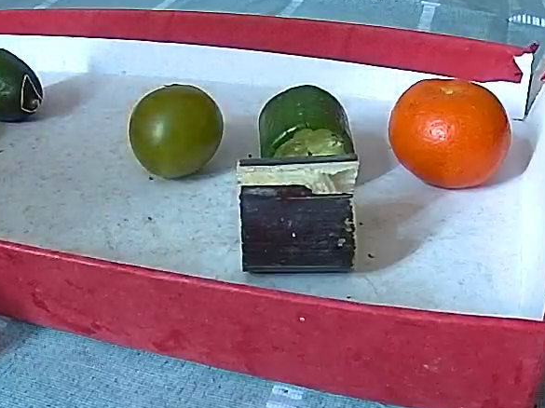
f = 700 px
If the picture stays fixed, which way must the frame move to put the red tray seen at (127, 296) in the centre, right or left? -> left
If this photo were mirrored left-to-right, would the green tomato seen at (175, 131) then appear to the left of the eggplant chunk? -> no
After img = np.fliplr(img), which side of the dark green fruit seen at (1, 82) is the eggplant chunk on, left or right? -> left
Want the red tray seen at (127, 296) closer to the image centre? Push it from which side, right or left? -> left
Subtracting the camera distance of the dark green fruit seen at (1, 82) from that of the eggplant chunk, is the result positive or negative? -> negative
